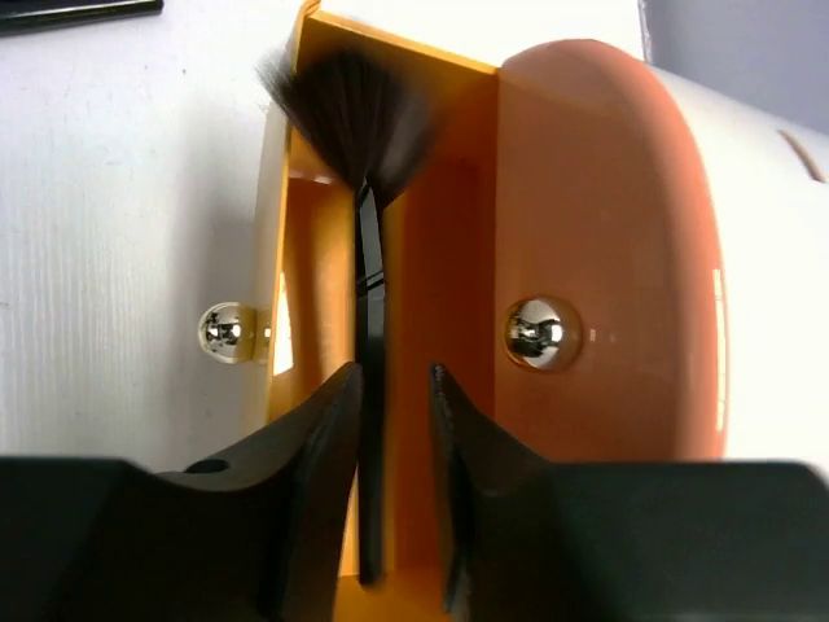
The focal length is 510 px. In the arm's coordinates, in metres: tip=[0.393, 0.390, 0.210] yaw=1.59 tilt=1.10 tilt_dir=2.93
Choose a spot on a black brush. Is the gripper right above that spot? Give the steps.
Black brush: pixel (364, 119)
Going straight down, the gripper lands at: (281, 388)
Gap right in the image: about -0.003 m
Gap up in the image: about 0.094 m
Image right, in the arm's axes = (cos(yaw), sin(yaw)) = (cos(1.59), sin(1.59)) = (-0.019, 1.000)
Image up, in the arm's axes = (-sin(yaw), cos(yaw)) = (-1.000, -0.019)
Move = gap right * image right + gap up * image up = -0.003 * (-0.019, 1.000) + 0.094 * (-1.000, -0.019) = (-0.094, -0.005) m
New position = tip + move = (0.393, 0.390) + (-0.094, -0.005) = (0.299, 0.385) m
Length of the move = sqrt((-0.094)^2 + (-0.005)^2) = 0.094 m
Lined up (within 0.02 m)? 0.094 >= 0.02, so no
